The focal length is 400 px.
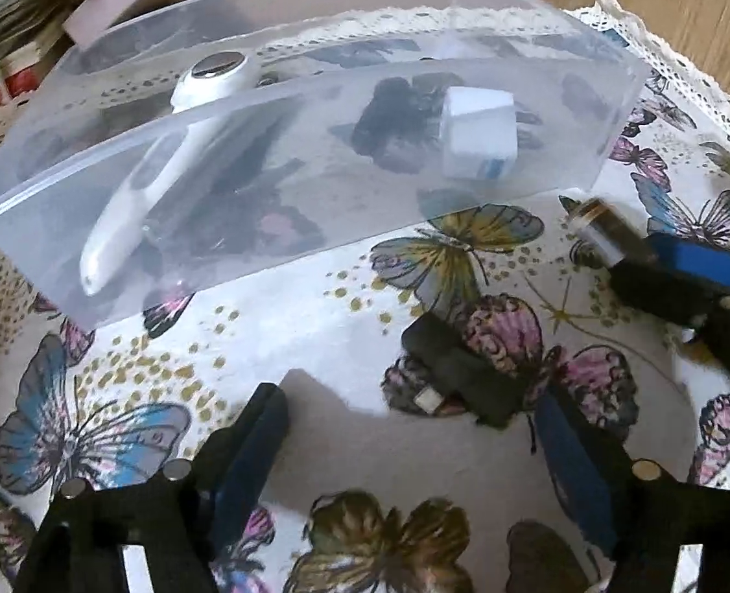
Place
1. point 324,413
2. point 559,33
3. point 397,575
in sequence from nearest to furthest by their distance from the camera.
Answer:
point 397,575, point 324,413, point 559,33

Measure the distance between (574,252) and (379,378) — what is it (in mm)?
99

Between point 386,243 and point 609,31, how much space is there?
1.206 ft

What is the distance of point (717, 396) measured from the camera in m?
0.111

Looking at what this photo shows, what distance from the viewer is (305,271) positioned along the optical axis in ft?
0.486

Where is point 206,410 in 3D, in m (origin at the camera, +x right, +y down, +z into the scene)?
(-0.053, 0.037, 0.120)

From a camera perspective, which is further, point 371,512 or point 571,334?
point 571,334

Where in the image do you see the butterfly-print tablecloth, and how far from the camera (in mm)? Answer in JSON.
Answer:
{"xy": [348, 451], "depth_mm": 113}

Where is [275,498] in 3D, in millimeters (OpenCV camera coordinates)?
(-28, 60, 105)

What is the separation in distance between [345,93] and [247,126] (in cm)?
2.7

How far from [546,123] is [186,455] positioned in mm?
173

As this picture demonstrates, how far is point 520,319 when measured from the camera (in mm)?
136

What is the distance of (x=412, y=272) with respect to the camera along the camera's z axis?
14.6 centimetres

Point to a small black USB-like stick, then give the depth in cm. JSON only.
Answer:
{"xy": [458, 373], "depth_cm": 12.2}

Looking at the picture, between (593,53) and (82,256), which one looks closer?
(82,256)

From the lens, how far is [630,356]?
12.4 cm

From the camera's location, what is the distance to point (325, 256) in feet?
0.498

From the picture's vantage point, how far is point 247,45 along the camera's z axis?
0.236 meters

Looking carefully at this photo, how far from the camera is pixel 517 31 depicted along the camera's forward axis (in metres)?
0.173
